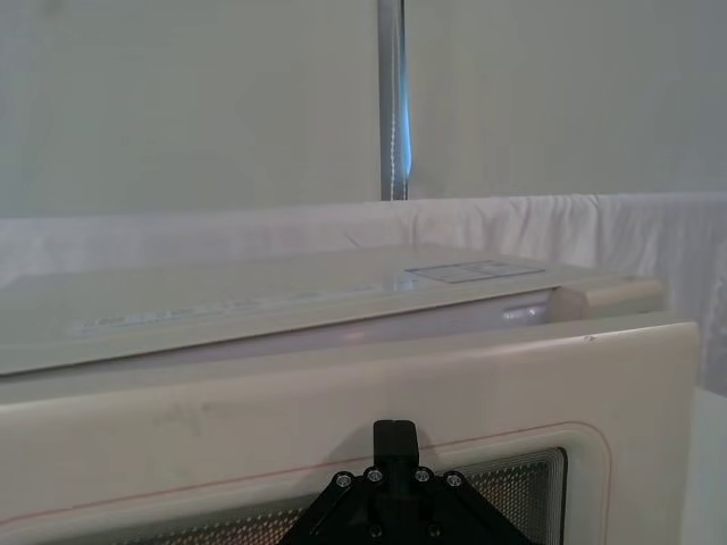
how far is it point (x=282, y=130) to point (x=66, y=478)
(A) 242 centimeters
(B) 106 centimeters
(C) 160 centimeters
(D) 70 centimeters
(D) 70 centimeters
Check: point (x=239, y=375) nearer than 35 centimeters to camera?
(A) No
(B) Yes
(B) Yes
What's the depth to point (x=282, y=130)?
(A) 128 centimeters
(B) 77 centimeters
(B) 77 centimeters
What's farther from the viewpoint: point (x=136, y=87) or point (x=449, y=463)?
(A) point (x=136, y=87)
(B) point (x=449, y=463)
(A) point (x=136, y=87)
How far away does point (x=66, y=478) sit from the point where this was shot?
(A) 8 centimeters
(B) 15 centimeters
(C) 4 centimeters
(B) 15 centimeters
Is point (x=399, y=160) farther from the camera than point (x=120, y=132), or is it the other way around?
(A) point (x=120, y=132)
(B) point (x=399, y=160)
(B) point (x=399, y=160)
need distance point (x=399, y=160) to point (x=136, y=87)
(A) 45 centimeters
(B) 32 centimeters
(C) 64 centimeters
(A) 45 centimeters
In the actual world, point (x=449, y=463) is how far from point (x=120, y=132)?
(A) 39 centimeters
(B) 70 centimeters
(B) 70 centimeters
